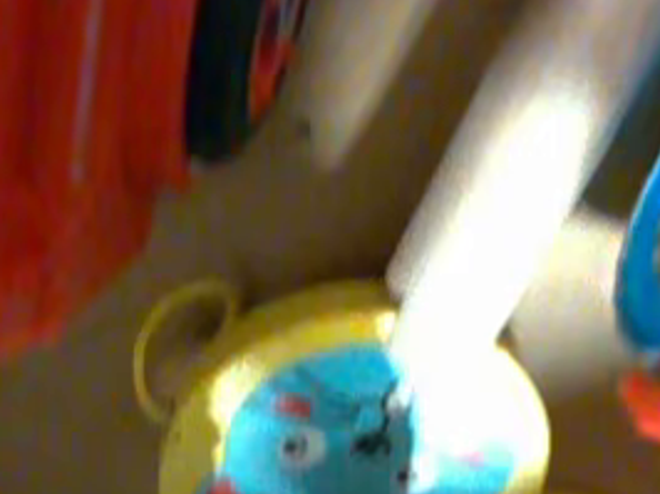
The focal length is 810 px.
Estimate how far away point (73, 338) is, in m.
0.115
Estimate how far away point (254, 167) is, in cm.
10.1
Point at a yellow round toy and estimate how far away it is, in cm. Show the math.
Pixel: (313, 460)
Edges: (162, 453), (547, 453)
Size in the image = 547 - 162 = 385 px
Physical size ~ 4.8 cm
Distance = focal length * physical size / size in the image = 810 * 4.8 / 385 = 10.1 cm
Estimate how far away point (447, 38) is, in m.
0.092
